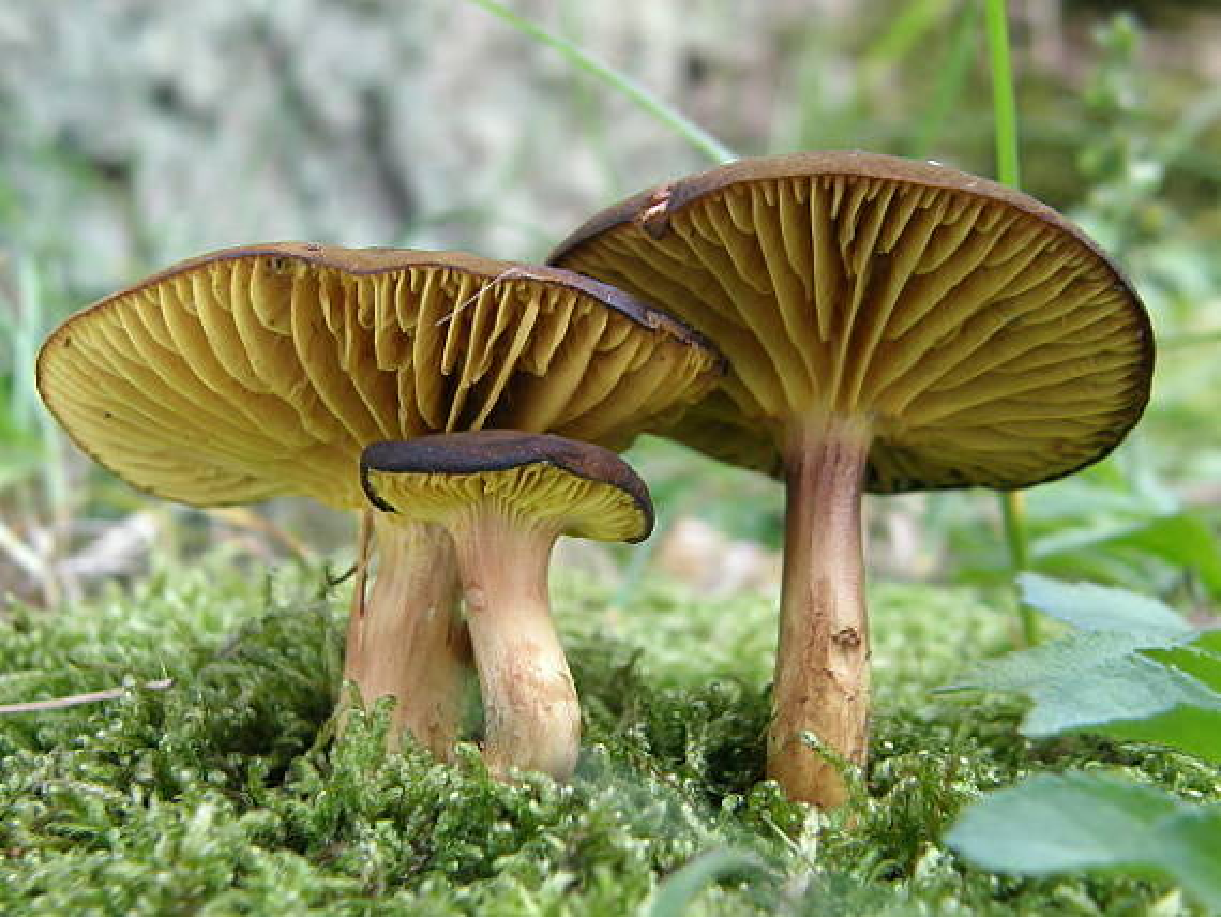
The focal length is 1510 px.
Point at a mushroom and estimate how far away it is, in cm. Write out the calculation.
Pixel: (358, 384)
Edges: (43, 391), (705, 391)
Size in pixels = 705 - 43 = 662 px
True size ≈ 6.7 cm
Distance from the camera = focal length * true size / size in pixels = 1510 * 6.7 / 662 = 15.3 cm
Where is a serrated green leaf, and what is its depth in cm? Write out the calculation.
Pixel: (1102, 607)
Edges: (1018, 583), (1189, 626)
Size in pixels = sqrt((1189 - 1018)^2 + (626 - 583)^2) = 176 px
True size ≈ 1.8 cm
Distance from the camera = focal length * true size / size in pixels = 1510 * 1.8 / 176 = 15.4 cm
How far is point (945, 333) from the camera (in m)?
0.158
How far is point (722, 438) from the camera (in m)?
0.188
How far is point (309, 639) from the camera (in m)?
0.179
